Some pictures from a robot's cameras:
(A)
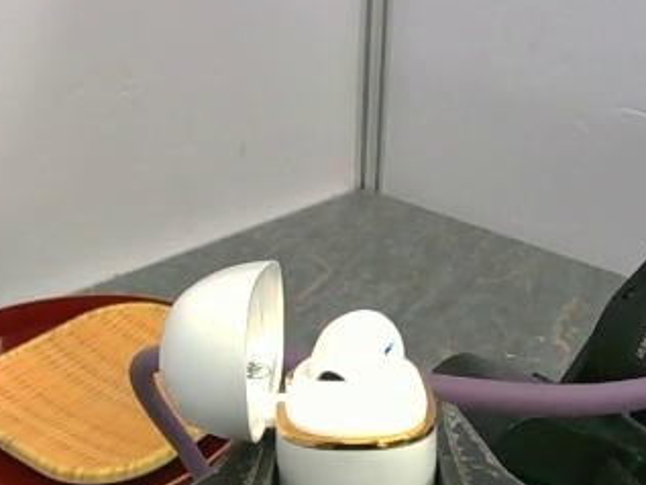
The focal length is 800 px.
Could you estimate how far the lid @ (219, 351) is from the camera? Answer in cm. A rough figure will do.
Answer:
10
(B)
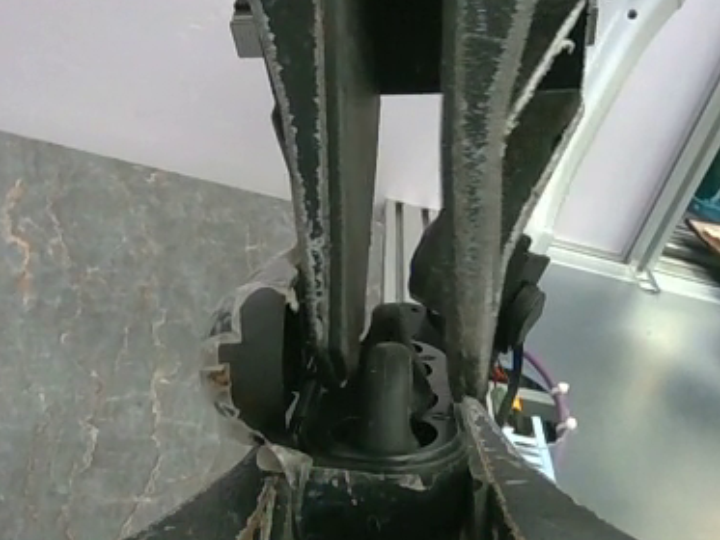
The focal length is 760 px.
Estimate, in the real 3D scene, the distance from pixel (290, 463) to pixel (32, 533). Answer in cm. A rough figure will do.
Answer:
35
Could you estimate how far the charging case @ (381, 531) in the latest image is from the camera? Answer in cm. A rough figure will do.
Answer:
10
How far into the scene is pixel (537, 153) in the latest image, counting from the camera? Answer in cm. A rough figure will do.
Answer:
15
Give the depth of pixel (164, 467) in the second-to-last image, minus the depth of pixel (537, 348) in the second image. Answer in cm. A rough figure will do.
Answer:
-12
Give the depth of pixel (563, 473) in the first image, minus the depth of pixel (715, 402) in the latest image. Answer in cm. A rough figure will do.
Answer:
-45
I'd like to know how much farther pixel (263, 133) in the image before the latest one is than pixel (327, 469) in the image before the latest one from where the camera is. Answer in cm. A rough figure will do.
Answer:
88
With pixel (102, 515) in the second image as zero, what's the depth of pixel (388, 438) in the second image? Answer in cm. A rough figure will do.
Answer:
-31
